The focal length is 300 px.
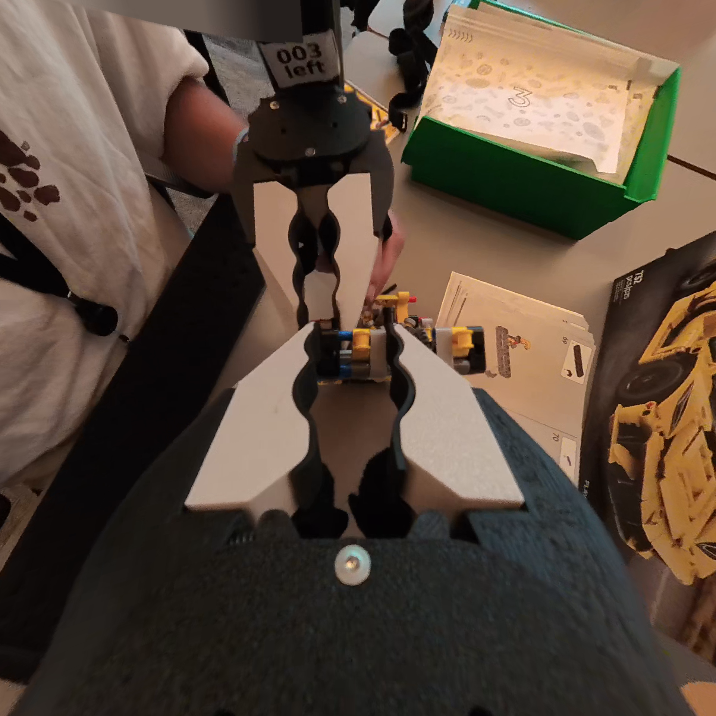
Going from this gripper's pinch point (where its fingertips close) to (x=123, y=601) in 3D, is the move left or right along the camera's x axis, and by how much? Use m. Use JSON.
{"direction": "left", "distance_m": 0.037}

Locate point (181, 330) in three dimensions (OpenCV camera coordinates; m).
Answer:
(-0.209, -0.032, 0.355)

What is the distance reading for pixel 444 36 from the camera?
0.417 meters

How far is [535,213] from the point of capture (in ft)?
1.369

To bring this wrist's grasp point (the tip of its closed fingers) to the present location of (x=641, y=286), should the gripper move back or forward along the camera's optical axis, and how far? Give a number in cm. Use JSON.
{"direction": "forward", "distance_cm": 22.2}

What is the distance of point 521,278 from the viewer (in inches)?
16.57

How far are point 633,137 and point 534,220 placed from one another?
143mm

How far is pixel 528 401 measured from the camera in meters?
0.376

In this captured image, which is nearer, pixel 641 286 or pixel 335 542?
pixel 335 542

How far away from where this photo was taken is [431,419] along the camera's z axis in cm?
8.3

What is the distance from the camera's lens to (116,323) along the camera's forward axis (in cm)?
31.9

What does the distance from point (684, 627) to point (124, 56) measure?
0.668 m

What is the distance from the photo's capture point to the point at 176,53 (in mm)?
305

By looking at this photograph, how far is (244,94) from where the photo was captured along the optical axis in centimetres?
131.6

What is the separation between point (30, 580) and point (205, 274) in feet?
1.163

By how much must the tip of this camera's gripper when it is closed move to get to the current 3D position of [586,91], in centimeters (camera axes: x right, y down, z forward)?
(29.9, -33.3, 24.1)

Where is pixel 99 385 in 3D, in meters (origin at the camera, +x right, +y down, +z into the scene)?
(-0.295, 0.032, 0.343)

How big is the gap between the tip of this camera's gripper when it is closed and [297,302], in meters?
0.033

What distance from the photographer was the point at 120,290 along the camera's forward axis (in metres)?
0.321

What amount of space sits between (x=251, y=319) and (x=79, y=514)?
270 mm

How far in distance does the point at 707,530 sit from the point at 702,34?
84.9 centimetres

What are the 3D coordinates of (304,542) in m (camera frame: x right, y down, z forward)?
(-0.009, 0.033, 0.053)

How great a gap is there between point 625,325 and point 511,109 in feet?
1.008

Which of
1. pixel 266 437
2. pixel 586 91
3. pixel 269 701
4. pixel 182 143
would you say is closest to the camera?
pixel 269 701

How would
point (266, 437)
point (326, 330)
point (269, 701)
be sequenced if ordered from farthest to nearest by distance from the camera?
1. point (326, 330)
2. point (266, 437)
3. point (269, 701)

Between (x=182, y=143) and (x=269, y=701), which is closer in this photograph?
(x=269, y=701)

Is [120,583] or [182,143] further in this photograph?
[182,143]
